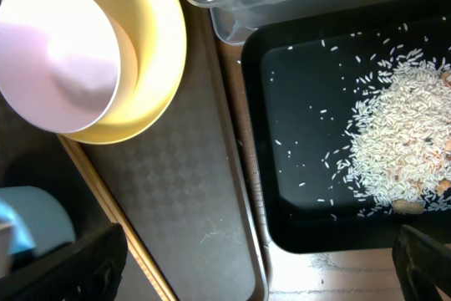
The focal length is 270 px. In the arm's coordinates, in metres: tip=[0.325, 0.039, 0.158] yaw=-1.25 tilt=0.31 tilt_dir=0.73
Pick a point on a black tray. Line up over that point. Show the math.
Black tray: at (307, 84)
Spot straight below the gripper: (280, 161)
Gap right in the picture: about 0.024 m
Gap up in the picture: about 0.071 m
Picture right, in the arm's axes = (cos(yaw), sin(yaw)) = (cos(-1.25), sin(-1.25)) = (0.315, -0.949)
Picture up, in the arm's axes = (-sin(yaw), cos(yaw)) = (0.949, 0.315)
Move = gap right * picture right + gap up * picture up = 0.024 * (0.315, -0.949) + 0.071 * (0.949, 0.315) = (0.075, 0.000) m
Target = tip + move = (0.325, 0.039) + (0.075, 0.000) = (0.400, 0.039) m
Length of the move = sqrt(0.075^2 + 0.000^2) = 0.075 m
Lined up before moving (within 0.02 m)? 0.075 >= 0.02, so no
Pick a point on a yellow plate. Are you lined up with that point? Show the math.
Yellow plate: at (150, 19)
Spot straight below the gripper: (280, 161)
Gap right in the picture: about -0.121 m
Gap up in the picture: about 0.131 m
Picture right, in the arm's axes = (cos(yaw), sin(yaw)) = (cos(-1.25), sin(-1.25)) = (0.315, -0.949)
Picture up, in the arm's axes = (-sin(yaw), cos(yaw)) = (0.949, 0.315)
Move = gap right * picture right + gap up * picture up = -0.121 * (0.315, -0.949) + 0.131 * (0.949, 0.315) = (0.086, 0.156) m
Target = tip + move = (0.325, 0.039) + (0.086, 0.156) = (0.411, 0.195) m
Length of the move = sqrt(0.086^2 + 0.156^2) = 0.178 m
Lined up (within 0.02 m)? 0.178 >= 0.02, so no
